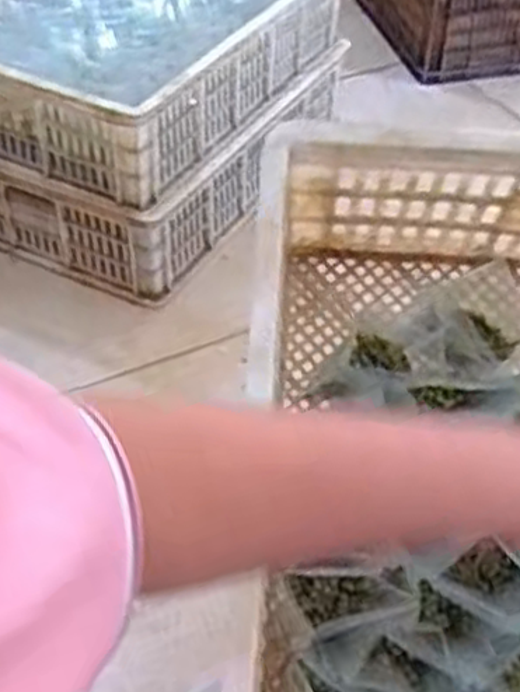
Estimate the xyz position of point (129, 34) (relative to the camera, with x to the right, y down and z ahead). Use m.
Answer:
(-0.193, -0.461, 1.383)

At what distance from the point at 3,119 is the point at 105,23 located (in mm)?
248

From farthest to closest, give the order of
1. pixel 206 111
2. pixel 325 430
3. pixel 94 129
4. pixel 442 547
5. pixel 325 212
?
pixel 206 111 > pixel 94 129 > pixel 325 212 > pixel 442 547 > pixel 325 430

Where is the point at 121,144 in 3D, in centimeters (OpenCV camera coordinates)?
(-17.8, -25.7, 119.4)

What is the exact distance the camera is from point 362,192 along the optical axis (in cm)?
65.1

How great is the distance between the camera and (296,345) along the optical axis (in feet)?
2.329

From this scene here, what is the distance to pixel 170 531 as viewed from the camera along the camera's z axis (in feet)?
1.260

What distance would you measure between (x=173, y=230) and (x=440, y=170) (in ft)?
2.395

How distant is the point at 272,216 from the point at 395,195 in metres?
0.117

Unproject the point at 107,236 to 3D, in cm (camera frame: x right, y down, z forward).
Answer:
(-21.7, -15.6, 132.4)

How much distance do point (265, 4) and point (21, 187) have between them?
45.8 cm

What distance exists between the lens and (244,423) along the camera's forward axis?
14.99 inches

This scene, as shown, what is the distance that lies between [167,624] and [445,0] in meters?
1.363

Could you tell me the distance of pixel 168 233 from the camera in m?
1.294

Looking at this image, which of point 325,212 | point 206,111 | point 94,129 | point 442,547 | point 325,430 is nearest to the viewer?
point 325,430

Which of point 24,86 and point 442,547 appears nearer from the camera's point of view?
point 442,547

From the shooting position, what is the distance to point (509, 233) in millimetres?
692

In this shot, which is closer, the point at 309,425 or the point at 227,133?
the point at 309,425

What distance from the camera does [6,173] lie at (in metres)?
1.349

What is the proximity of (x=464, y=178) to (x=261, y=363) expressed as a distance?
19.8 centimetres

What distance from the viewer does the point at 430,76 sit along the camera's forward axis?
1884 millimetres

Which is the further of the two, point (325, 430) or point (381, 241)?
point (381, 241)

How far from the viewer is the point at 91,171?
125.8cm
